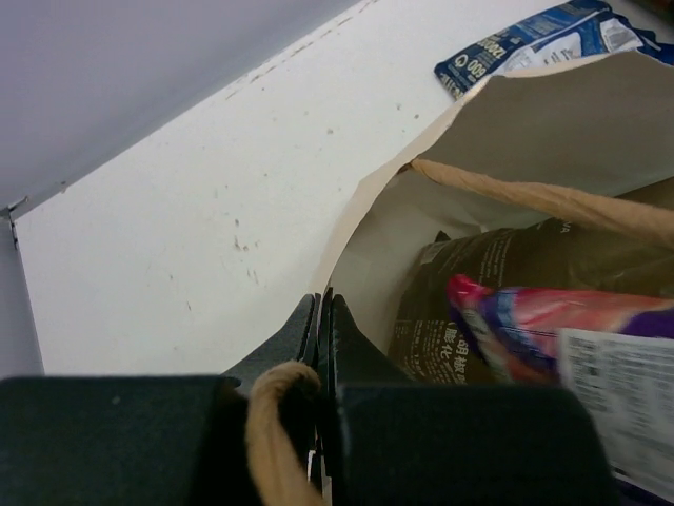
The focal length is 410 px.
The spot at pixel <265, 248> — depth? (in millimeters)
Roughly 494 mm
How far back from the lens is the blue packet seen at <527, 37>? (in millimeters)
Roughly 443 mm
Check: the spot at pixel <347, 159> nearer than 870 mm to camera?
Yes
